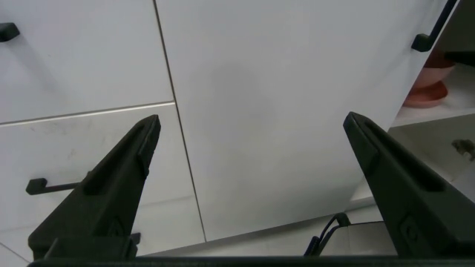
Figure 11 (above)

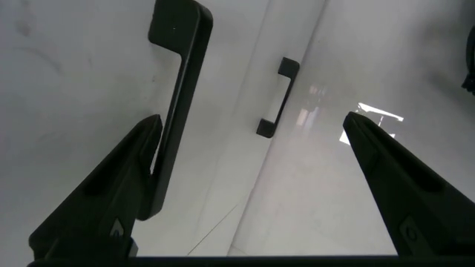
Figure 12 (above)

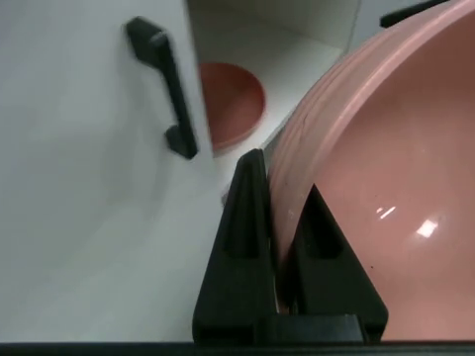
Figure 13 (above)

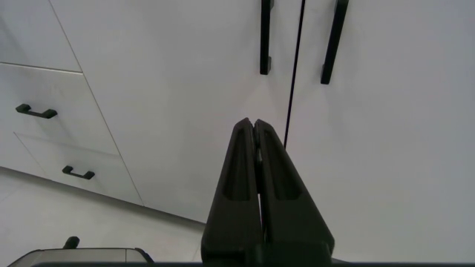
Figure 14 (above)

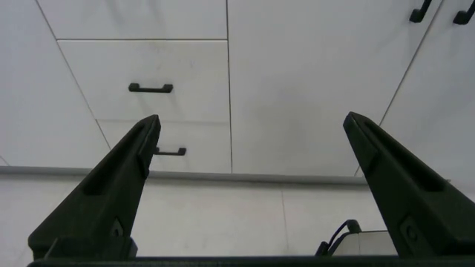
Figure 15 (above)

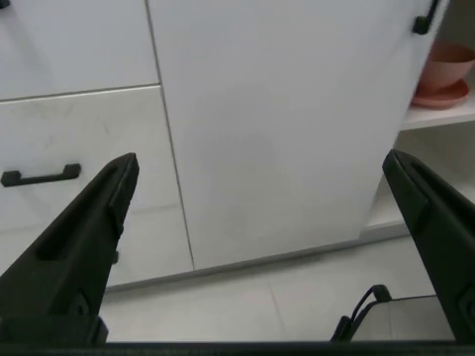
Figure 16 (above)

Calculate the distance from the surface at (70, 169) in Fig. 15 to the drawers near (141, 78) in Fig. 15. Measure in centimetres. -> Somewhere around 54 centimetres.
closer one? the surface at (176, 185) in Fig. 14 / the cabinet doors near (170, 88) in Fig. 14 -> The cabinet doors near (170, 88) in Fig. 14 is closer to the camera.
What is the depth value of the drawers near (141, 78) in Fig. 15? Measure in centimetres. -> Its depth is about 56 centimetres.
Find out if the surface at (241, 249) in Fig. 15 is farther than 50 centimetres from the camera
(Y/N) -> Y.
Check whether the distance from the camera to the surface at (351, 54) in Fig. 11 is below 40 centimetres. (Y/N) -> Y.
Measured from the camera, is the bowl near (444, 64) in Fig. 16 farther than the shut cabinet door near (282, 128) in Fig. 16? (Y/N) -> Y.
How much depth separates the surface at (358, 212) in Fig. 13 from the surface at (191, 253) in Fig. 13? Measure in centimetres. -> About 18 centimetres further away.
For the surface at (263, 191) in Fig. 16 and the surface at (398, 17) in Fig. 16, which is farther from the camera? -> The surface at (263, 191) in Fig. 16 is more distant.
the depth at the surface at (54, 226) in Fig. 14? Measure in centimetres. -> Close to 79 centimetres.
